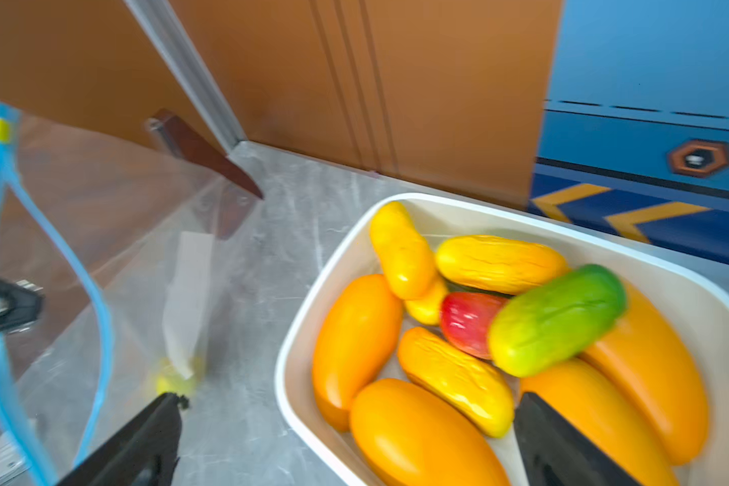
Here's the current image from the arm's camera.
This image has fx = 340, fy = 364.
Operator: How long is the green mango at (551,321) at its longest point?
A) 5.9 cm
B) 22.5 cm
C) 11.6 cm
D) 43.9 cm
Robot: C) 11.6 cm
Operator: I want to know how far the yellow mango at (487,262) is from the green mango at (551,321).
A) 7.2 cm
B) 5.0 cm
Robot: A) 7.2 cm
